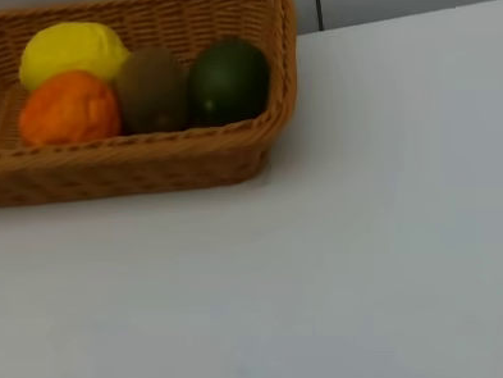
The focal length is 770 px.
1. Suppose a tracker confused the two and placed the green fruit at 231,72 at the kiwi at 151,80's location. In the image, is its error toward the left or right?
Left.
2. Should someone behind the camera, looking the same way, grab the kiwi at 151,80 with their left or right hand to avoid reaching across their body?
Left.
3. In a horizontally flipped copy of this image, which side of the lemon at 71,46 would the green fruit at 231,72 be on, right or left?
Left.
